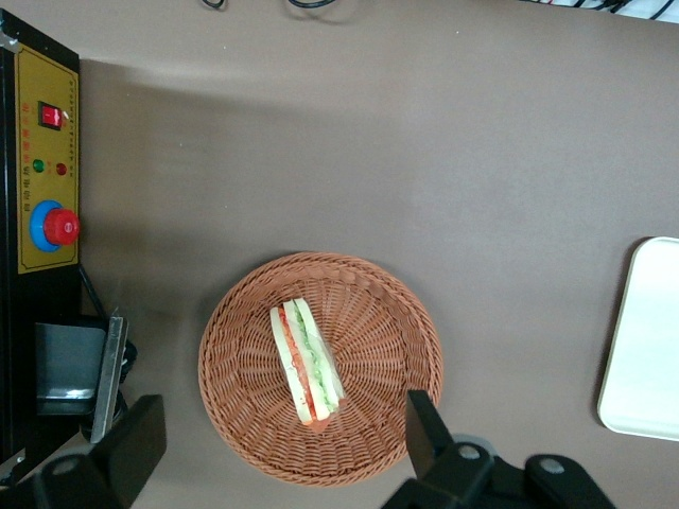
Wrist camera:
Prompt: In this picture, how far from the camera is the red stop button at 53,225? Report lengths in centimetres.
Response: Around 44.7 cm.

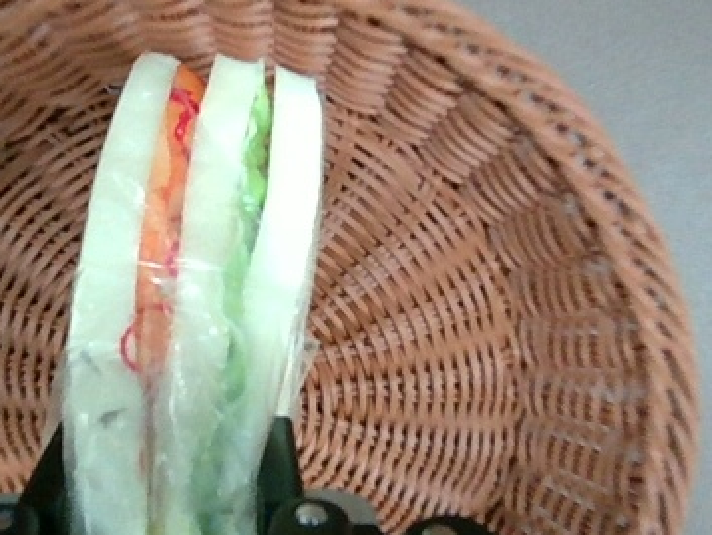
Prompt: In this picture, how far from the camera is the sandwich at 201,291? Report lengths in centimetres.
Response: Around 15.5 cm.

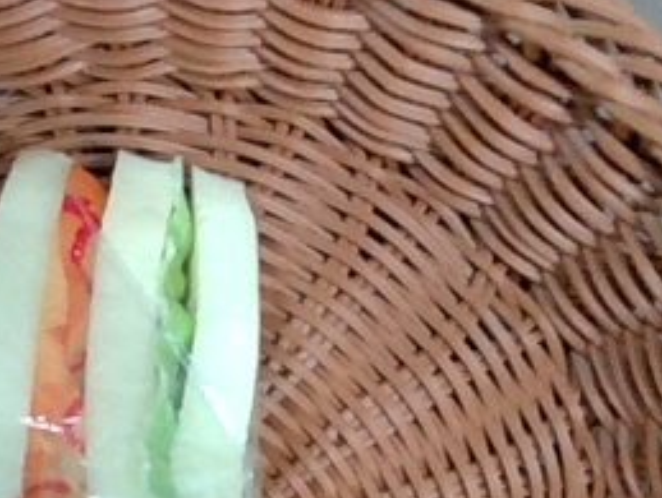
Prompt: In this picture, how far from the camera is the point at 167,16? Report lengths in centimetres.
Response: Around 19.3 cm.

